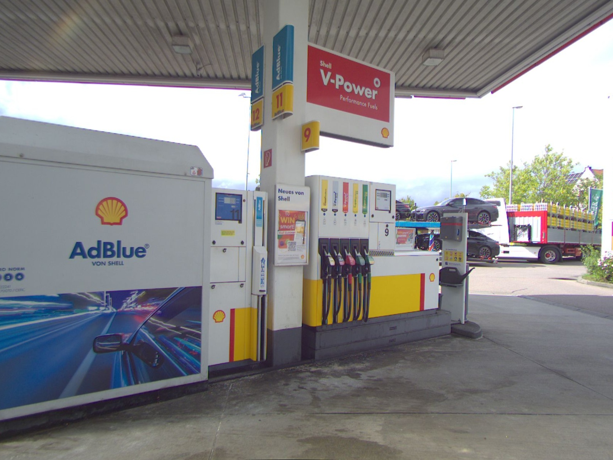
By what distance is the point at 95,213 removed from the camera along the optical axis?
3.02 metres

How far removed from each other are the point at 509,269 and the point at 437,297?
557 inches

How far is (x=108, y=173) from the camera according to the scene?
3.07m

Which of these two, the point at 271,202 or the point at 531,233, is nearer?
the point at 271,202

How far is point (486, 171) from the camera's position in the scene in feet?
237

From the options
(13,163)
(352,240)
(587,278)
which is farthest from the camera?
(587,278)

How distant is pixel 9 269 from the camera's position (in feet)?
8.91

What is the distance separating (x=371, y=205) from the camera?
16.3 feet

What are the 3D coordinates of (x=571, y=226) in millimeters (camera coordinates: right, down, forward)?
(18880, -256, 27639)

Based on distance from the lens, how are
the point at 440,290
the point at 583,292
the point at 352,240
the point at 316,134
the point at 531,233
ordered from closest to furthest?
the point at 316,134, the point at 352,240, the point at 440,290, the point at 583,292, the point at 531,233

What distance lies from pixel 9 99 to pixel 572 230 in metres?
32.0

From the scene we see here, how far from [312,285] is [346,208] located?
103 cm

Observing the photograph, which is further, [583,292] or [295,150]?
[583,292]

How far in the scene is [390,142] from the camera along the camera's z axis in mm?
5333

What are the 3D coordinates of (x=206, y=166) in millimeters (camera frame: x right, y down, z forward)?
(-981, -598, 3673)

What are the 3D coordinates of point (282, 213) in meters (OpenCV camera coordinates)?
(-0.27, -0.18, 4.20)

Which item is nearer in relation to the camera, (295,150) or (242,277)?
(242,277)

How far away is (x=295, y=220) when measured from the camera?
14.2 feet

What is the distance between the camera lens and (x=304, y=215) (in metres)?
4.39

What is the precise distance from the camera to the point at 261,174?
14.2ft

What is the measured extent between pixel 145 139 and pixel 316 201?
1.97m

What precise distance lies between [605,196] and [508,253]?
916 cm

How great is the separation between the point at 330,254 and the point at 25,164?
3073mm
